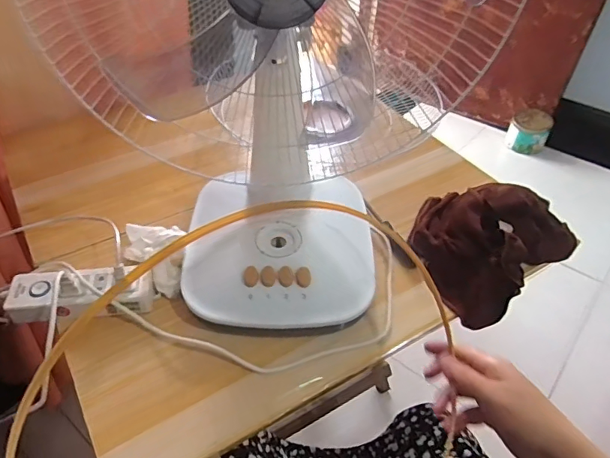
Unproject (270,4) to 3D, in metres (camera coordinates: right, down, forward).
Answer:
(-0.029, -0.184, 0.390)

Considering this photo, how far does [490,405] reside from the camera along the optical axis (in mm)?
413

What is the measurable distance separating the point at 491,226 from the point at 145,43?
0.688 m

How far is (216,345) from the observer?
55.4 centimetres

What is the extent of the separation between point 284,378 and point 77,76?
1.223ft

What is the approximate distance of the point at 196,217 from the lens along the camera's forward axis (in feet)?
2.114

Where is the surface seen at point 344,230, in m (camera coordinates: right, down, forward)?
(0.050, 0.003, 0.626)

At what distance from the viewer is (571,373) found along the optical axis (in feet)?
4.033

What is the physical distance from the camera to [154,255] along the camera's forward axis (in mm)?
589

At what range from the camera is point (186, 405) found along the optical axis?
505mm

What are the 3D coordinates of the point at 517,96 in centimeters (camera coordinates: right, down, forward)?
(81.3, -50.8, 187.8)

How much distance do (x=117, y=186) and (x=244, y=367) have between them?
39.9 centimetres

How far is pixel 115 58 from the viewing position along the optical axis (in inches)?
33.65

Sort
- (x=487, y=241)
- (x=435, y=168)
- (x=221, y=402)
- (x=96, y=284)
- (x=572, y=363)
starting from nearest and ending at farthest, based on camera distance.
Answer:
1. (x=221, y=402)
2. (x=96, y=284)
3. (x=487, y=241)
4. (x=435, y=168)
5. (x=572, y=363)

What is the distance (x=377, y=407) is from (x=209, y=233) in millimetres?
694

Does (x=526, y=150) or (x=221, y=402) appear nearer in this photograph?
(x=221, y=402)

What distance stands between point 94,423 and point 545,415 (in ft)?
1.395

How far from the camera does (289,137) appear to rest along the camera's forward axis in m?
0.614

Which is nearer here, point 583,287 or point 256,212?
point 256,212

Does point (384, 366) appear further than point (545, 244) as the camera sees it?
Yes

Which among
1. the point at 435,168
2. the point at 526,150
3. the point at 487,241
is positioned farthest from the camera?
the point at 526,150

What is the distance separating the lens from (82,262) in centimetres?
64.4

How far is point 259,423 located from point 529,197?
476 mm
